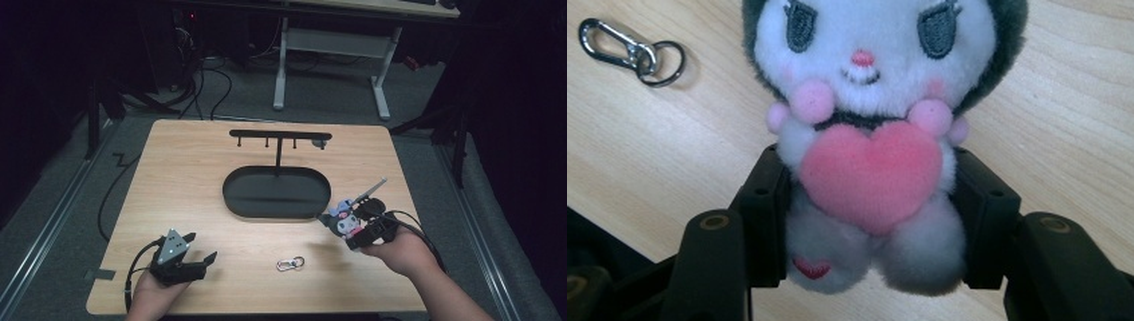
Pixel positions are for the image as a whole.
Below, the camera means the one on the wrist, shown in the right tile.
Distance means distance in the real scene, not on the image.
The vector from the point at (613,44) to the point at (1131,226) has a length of 0.316 meters.
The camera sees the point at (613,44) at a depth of 0.187 meters.
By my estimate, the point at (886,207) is 0.075 meters from the camera.
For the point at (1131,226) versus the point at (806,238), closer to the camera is the point at (806,238).
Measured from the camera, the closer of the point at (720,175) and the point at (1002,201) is the point at (1002,201).
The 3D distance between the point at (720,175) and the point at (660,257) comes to 0.065 meters.
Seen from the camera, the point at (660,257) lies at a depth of 0.200 meters.
